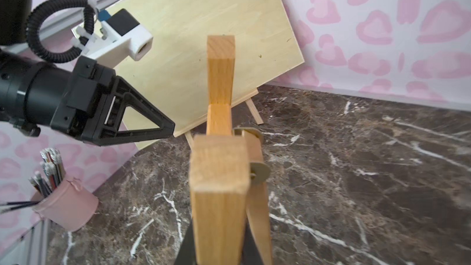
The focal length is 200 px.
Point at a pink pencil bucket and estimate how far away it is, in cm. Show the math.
Location: (68, 207)
Edge pixels: (53, 191), (84, 224)
Size in the image = √((84 - 53)² + (224 - 191)²) = 45 px
Actual size ≈ 11.3 cm
Distance = focal length · actual size / size in the image = 200 · 11.3 / 45 = 50.2 cm
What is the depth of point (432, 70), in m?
0.348
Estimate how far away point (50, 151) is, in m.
0.490
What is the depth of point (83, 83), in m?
0.168
